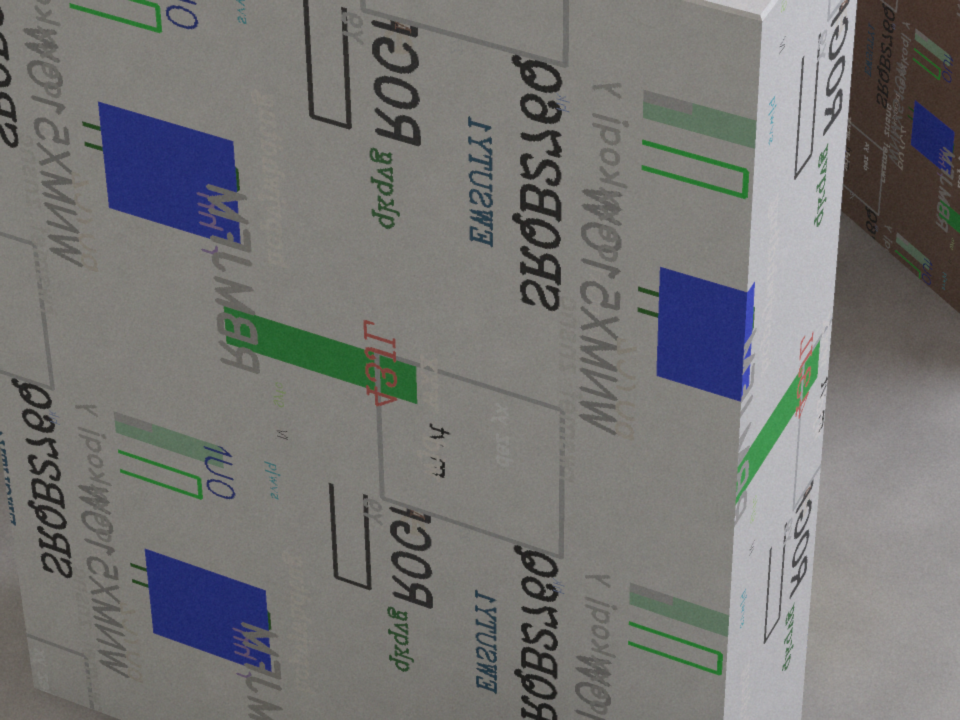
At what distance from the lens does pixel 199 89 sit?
2.383 ft

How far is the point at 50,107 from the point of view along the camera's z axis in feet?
2.467

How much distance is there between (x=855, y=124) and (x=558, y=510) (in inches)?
12.20

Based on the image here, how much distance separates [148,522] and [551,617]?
114mm

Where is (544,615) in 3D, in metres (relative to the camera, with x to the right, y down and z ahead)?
(0.015, 0.061, 0.779)

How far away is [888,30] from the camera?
3.253 feet

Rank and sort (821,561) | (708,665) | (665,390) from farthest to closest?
(821,561) > (708,665) > (665,390)

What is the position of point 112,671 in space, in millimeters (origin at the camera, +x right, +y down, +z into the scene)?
(-98, 83, 872)

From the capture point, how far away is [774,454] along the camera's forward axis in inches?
29.36

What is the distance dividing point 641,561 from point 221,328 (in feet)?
0.373

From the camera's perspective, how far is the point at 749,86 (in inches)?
25.79

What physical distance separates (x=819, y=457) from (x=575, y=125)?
14.0cm

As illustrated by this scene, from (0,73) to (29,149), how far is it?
0.068ft

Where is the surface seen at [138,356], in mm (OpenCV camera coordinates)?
(-83, -1, 790)

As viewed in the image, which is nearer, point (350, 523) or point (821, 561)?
point (350, 523)

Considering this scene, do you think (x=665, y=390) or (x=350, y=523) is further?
(x=350, y=523)

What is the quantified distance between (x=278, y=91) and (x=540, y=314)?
76 mm

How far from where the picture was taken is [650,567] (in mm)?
752

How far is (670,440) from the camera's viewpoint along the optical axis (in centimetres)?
72.5

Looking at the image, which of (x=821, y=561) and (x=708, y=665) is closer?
(x=708, y=665)

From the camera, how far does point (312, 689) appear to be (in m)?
0.837

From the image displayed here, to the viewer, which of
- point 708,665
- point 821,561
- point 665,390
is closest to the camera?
point 665,390

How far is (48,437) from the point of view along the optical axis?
0.825 meters
